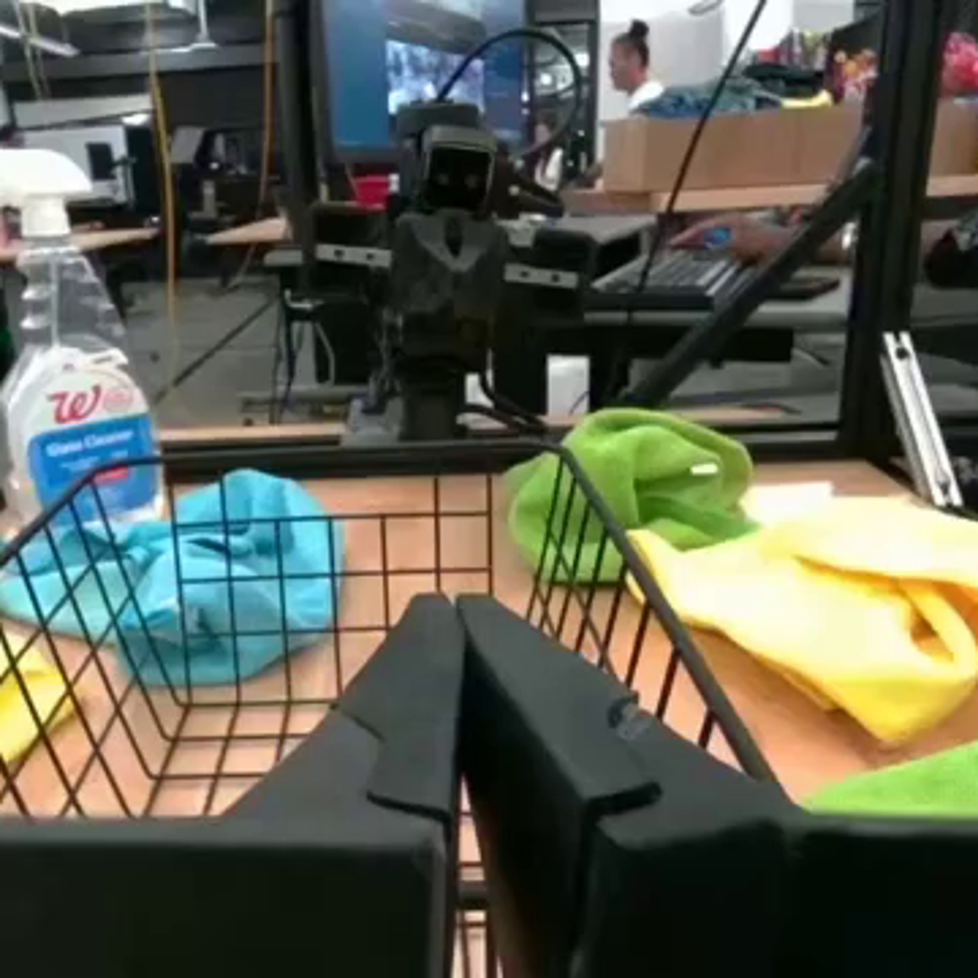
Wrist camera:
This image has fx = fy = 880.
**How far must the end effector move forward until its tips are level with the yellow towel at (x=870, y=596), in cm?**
29.0cm

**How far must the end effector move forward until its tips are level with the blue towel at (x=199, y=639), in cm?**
31.2cm

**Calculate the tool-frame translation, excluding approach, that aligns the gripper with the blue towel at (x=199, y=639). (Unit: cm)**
10.3cm left, 17.2cm down

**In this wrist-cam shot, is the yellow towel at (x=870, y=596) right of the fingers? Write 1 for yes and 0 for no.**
1

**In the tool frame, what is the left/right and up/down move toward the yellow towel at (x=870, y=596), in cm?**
23.2cm right, 13.6cm down

